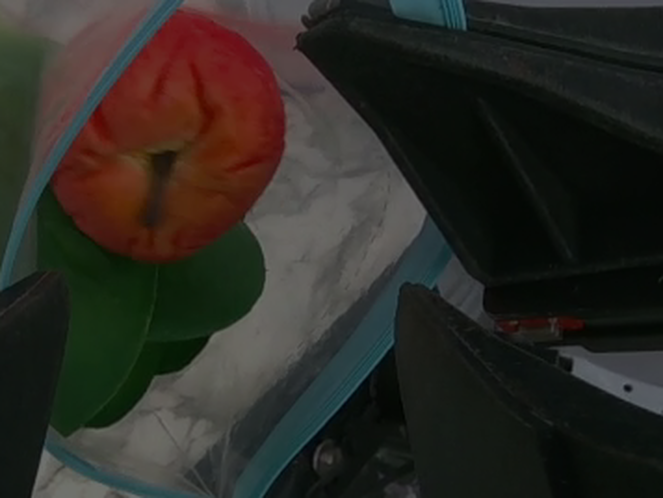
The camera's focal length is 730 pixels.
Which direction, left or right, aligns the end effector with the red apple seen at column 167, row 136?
Hmm, left.
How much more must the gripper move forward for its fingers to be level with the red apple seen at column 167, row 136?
Close to 4.4 centimeters.
